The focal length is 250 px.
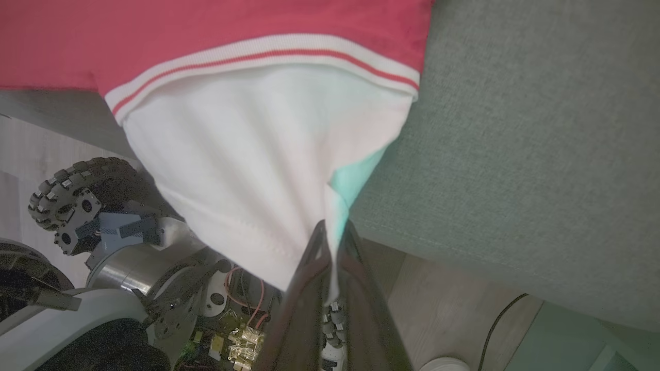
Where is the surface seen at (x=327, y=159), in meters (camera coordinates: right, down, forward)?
(-0.001, -0.024, 0.129)

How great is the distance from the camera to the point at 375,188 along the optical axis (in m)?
0.187

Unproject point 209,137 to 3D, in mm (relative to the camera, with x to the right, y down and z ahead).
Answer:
(-65, -36, 134)

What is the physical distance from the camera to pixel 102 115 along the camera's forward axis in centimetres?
21.5

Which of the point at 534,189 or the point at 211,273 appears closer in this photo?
the point at 534,189

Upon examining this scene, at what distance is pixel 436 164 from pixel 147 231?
49.6 cm

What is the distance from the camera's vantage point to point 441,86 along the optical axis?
0.156 m

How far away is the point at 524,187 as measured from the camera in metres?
0.166

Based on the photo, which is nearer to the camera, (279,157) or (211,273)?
(279,157)

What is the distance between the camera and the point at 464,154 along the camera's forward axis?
0.550ft

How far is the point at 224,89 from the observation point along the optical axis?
0.133m

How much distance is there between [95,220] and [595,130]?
66.9cm

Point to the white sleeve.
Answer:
(248, 164)

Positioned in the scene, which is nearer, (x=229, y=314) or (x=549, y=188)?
(x=549, y=188)

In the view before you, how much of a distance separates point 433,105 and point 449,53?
0.030 metres

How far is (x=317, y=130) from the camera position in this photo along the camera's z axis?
0.130 m

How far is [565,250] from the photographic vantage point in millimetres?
171

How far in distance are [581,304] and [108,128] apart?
16.22 inches
